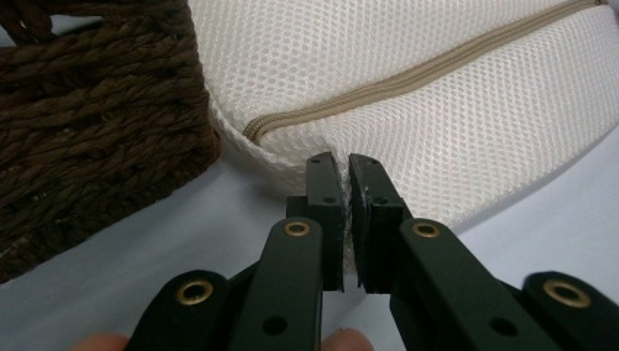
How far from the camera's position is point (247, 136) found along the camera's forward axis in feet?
0.362

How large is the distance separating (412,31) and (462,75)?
0.033m

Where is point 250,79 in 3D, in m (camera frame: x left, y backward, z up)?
(0.022, -0.118, 0.036)

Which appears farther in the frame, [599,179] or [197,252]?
[599,179]

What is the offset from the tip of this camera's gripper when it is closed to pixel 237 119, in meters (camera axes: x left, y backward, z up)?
(0.035, 0.000, 0.022)

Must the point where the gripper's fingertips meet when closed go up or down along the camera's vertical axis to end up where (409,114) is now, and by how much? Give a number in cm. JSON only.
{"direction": "up", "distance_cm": 2.7}

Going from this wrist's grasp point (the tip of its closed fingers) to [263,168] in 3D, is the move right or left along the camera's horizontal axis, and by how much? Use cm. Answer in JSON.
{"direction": "left", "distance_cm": 2.6}

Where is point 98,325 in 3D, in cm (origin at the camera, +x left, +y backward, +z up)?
(6.1, -9.1, -4.3)

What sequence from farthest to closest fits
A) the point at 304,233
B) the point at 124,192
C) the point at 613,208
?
the point at 613,208 → the point at 124,192 → the point at 304,233

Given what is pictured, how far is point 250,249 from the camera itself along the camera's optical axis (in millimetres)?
110

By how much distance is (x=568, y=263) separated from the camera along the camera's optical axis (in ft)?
0.411

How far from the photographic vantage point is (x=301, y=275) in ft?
0.194

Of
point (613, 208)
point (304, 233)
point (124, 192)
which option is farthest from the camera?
point (613, 208)

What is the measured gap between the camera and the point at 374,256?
0.079 metres

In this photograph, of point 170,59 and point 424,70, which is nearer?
point 170,59

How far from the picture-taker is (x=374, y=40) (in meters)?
0.146

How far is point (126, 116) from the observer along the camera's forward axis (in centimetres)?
8.0

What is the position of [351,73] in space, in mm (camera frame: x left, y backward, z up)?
(-18, -136, 44)

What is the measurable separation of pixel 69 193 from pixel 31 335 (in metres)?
0.041

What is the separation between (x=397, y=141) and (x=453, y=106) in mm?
39

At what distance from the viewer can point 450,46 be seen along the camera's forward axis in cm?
16.3

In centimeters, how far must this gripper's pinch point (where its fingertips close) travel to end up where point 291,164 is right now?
1.9

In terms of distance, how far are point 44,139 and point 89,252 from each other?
45mm

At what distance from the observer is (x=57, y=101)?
0.221 feet

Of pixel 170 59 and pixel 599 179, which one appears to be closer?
pixel 170 59

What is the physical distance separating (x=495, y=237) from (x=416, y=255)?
0.273 feet
